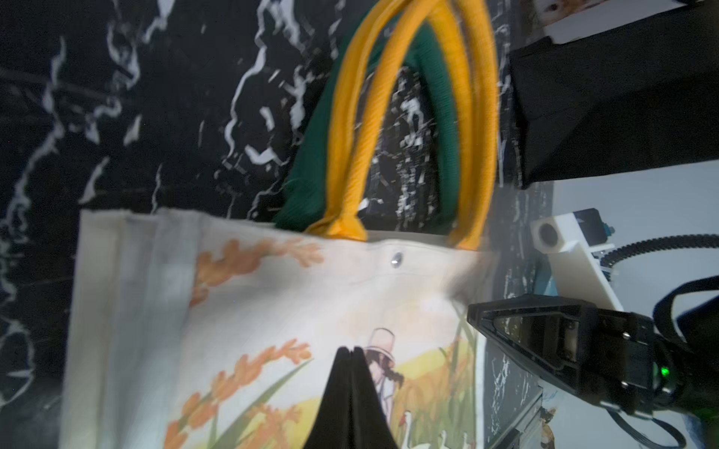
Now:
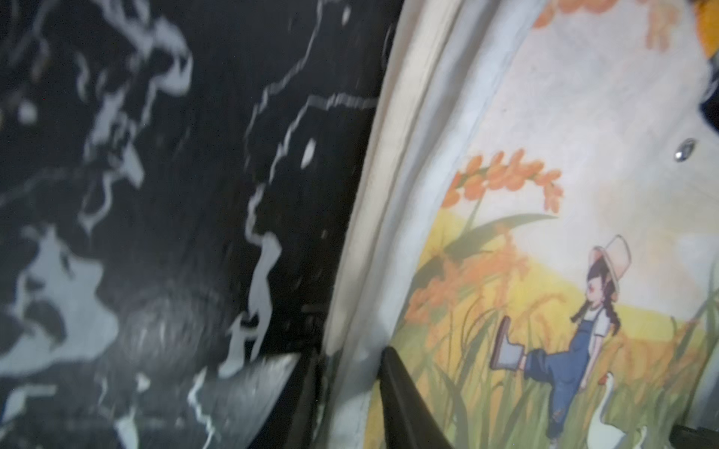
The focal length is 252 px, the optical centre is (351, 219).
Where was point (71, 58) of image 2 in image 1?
out of view
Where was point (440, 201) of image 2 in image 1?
out of view
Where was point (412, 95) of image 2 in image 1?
out of view
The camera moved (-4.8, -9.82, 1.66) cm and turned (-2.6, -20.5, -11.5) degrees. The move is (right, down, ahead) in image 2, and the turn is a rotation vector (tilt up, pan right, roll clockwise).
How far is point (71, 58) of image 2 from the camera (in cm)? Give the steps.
Same point in image 1: out of view, so can't triangulate
Depth by eye ≈ 6.3 cm
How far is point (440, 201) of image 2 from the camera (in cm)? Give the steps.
Same point in image 1: out of view, so can't triangulate
Depth by eye ≈ 8.9 cm
